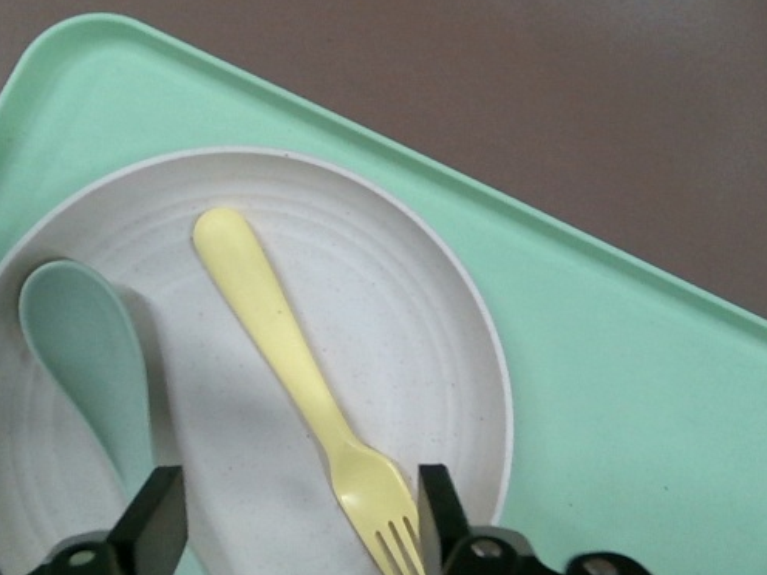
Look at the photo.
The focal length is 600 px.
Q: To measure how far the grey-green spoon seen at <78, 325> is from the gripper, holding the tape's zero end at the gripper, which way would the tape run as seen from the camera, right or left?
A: left
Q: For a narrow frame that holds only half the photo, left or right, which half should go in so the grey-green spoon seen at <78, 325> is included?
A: left
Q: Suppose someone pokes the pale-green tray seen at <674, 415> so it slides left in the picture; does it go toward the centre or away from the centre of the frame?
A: toward the centre
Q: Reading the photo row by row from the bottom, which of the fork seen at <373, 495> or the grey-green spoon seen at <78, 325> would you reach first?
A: the fork
